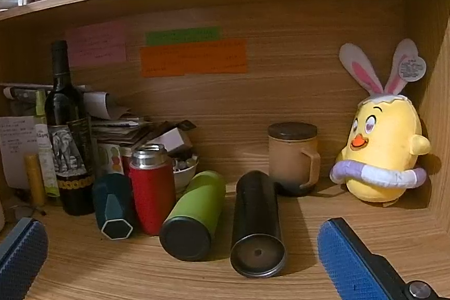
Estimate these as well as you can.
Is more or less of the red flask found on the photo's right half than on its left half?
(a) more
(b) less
b
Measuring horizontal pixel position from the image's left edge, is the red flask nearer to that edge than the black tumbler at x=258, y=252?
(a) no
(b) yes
b
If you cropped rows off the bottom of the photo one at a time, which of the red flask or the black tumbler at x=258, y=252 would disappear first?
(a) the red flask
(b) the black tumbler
b
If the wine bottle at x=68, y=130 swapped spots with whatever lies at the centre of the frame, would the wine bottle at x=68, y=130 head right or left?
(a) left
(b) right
b
